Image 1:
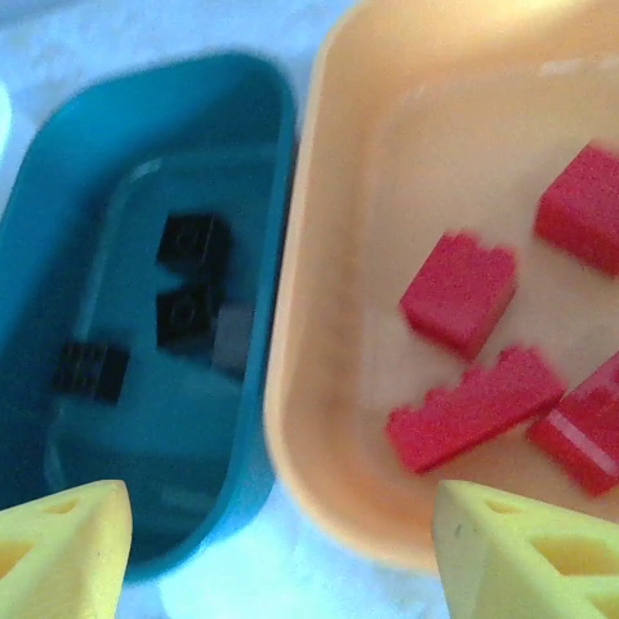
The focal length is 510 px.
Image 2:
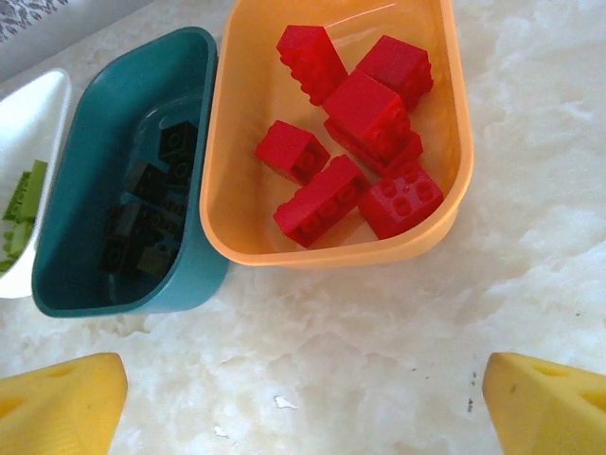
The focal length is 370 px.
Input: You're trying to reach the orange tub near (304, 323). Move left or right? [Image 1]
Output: Right
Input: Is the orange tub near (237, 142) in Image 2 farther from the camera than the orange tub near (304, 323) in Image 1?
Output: Yep
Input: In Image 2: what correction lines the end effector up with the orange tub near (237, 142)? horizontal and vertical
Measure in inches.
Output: 1.9 inches to the left; 0.4 inches up
